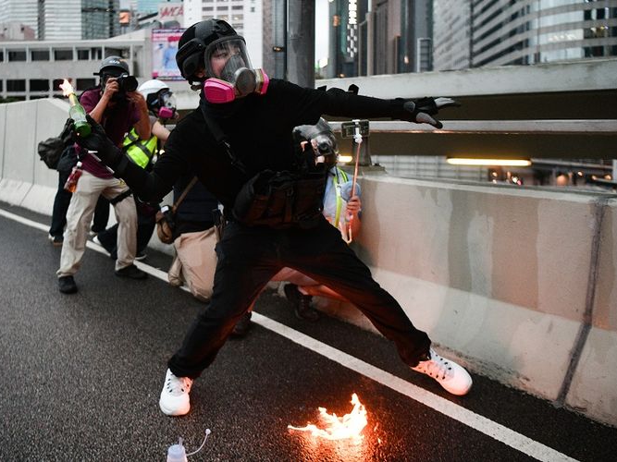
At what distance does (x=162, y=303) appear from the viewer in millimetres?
5659

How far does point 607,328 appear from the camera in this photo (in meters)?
3.57

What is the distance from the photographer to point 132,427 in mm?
3374

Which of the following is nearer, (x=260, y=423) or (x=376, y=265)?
(x=260, y=423)

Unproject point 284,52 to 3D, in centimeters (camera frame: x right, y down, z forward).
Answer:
(-27, -199, 739)

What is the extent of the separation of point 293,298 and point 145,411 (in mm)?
1895

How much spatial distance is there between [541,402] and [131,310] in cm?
328

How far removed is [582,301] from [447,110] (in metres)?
14.0

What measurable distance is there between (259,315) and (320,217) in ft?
6.17

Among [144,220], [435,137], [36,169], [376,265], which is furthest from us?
[435,137]

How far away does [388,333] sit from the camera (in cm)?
366

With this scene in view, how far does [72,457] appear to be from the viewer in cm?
305

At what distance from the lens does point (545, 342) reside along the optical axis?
3.80 meters

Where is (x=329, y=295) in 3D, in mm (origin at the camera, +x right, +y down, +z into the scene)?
(156, 472, 4886)

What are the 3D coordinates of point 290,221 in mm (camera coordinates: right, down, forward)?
(-90, -50, 3393)

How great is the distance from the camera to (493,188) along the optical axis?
4240 millimetres

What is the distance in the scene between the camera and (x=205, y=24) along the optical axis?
343cm

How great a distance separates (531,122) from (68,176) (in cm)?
629

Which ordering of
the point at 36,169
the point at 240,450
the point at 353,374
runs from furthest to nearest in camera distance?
the point at 36,169 > the point at 353,374 > the point at 240,450

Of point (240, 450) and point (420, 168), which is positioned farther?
point (420, 168)

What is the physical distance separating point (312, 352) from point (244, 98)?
1861mm

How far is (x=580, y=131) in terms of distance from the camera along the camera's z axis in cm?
832

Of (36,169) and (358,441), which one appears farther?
(36,169)
